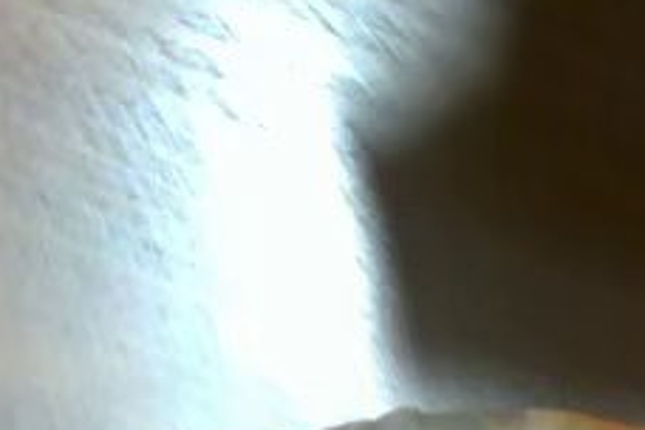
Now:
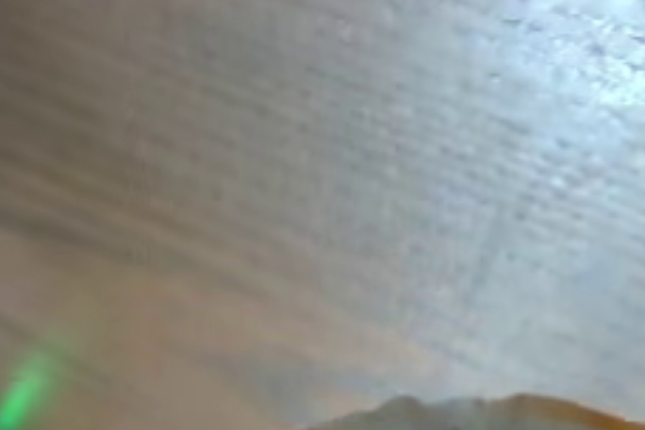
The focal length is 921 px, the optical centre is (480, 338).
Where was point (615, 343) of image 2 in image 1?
out of view
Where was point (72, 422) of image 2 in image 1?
out of view
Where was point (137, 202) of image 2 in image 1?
out of view
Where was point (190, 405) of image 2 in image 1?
out of view
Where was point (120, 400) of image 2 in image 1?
out of view
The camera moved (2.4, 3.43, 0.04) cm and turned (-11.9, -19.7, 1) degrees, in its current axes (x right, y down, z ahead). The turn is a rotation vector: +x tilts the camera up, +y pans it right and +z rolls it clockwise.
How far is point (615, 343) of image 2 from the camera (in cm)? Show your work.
In image 1: out of view, so can't triangulate
Depth by eye ≈ 17.1 cm
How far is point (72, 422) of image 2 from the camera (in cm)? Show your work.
In image 1: out of view, so can't triangulate
Depth by eye ≈ 29.0 cm
